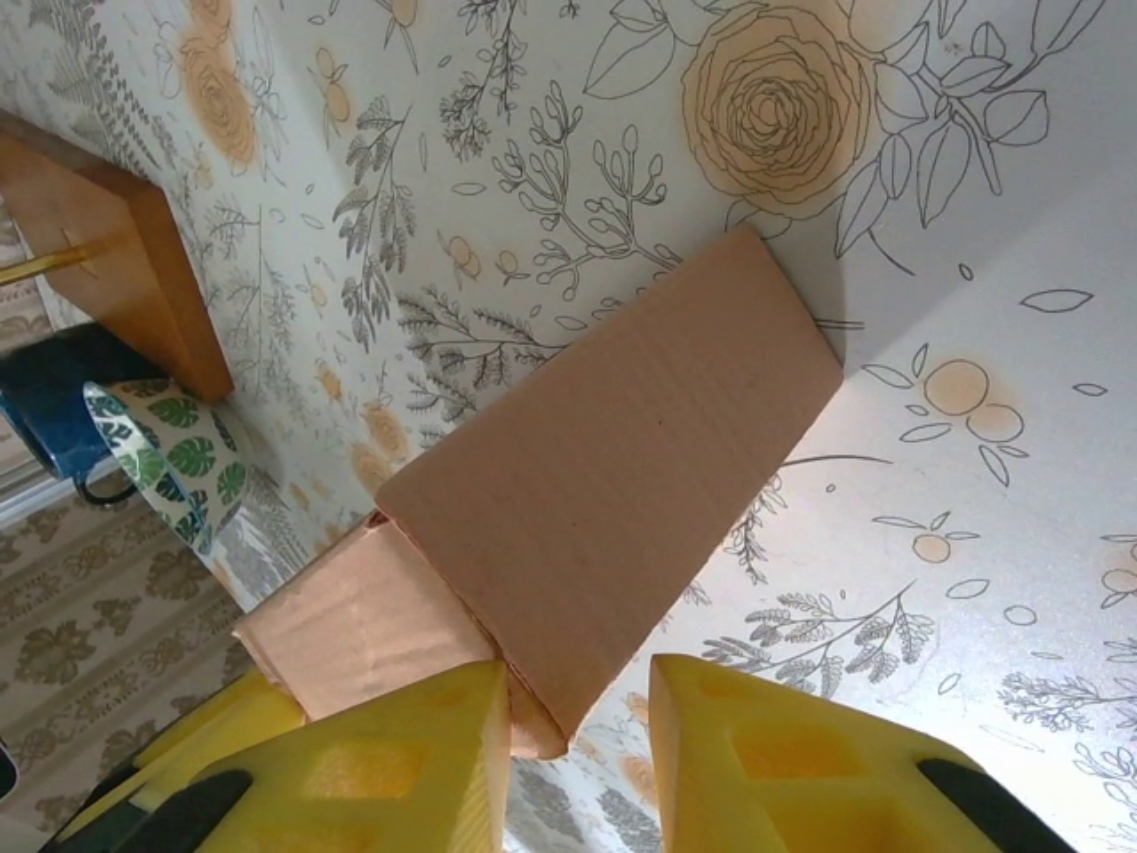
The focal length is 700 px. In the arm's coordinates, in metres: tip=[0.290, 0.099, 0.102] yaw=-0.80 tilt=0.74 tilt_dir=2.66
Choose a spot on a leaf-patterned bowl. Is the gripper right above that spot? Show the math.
Leaf-patterned bowl: at (174, 445)
Where the gripper would land: (601, 669)
Error right in the image ≈ -0.323 m
Error up in the image ≈ -0.148 m (measured parallel to the ground, though from here the point appears above the landing spot)
Image right, in the arm's axes = (cos(yaw), sin(yaw)) = (cos(-0.80), sin(-0.80)) = (0.697, -0.717)
Image up, in the arm's axes = (-sin(yaw), cos(yaw)) = (0.717, 0.697)
Move = error right × image right + error up × image up = -0.323 × (0.697, -0.717) + (-0.148) × (0.717, 0.697) = (-0.331, 0.128) m
Target = tip + move = (0.290, 0.099) + (-0.331, 0.128) = (-0.041, 0.227) m
Length of the move = √((-0.331)² + 0.128²) = 0.355 m
Lined up (within 0.02 m)? 0.355 ≥ 0.02, so no
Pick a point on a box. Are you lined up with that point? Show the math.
Box: at (555, 525)
Where the gripper would land: (601, 669)
Error right in the image ≈ -0.015 m
Error up in the image ≈ 0.012 m
Image right, in the arm's axes = (cos(yaw), sin(yaw)) = (cos(-0.80), sin(-0.80)) = (0.697, -0.717)
Image up, in the arm's axes = (-sin(yaw), cos(yaw)) = (0.717, 0.697)
Move = error right × image right + error up × image up = -0.015 × (0.697, -0.717) + 0.012 × (0.717, 0.697) = (-0.002, 0.019) m
Target = tip + move = (0.290, 0.099) + (-0.002, 0.019) = (0.288, 0.118) m
Length of the move = √((-0.002)² + 0.019²) = 0.019 m
Lined up (within 0.02 m)? 0.019 < 0.02, so yes
